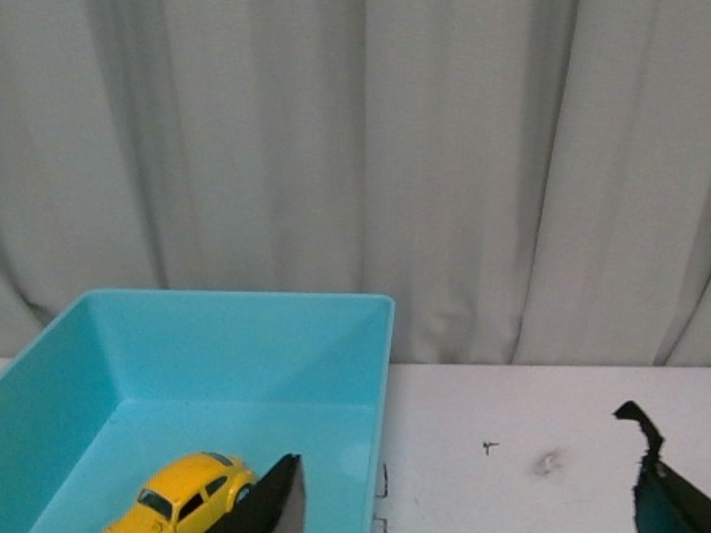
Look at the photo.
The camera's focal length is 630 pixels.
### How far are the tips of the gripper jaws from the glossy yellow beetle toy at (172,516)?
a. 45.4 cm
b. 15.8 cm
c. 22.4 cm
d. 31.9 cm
d.

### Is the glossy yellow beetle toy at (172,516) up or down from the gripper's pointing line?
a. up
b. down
b.

